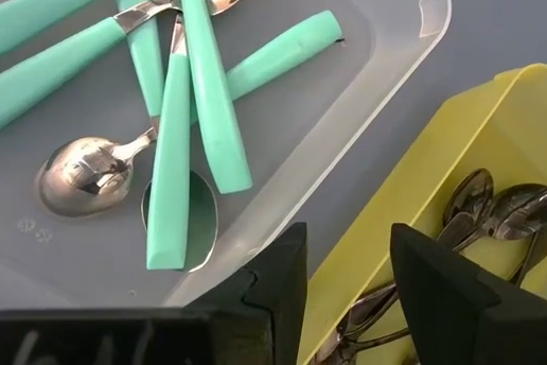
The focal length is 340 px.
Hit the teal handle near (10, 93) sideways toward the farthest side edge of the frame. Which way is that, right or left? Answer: Right
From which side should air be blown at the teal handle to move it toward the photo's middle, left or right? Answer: Left
